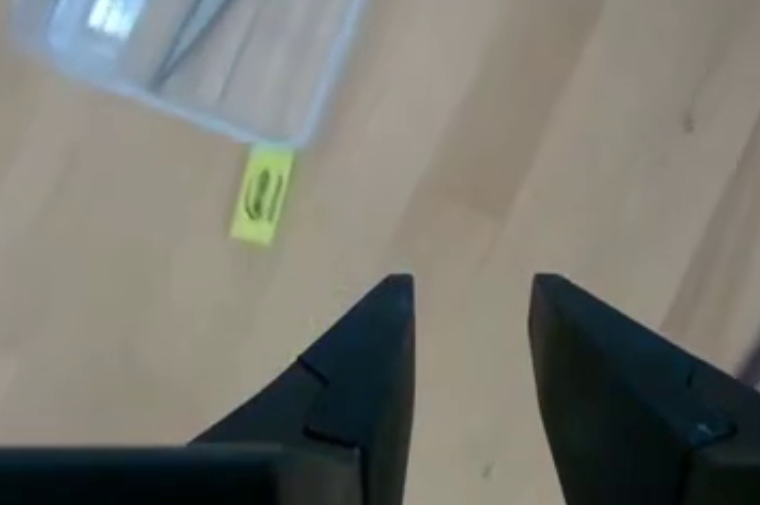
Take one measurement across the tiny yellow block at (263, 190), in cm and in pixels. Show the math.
Actual size ≈ 4.6 cm
Endpoints: (250, 242), (273, 151)
Size in pixels = √((273 − 250)² + (242 − 151)²) = 94 px
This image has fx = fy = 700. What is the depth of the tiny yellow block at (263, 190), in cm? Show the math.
Depth = focal length × actual size / size in pixels = 700 × 4.6 / 94 = 34.3 cm
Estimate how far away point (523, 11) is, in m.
0.347
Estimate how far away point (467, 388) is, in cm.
34.3
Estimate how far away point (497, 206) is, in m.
0.345
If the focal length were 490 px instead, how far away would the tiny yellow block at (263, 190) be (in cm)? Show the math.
Depth = focal length × actual size / size in pixels = 490 × 4.6 / 94 = 24.0 cm
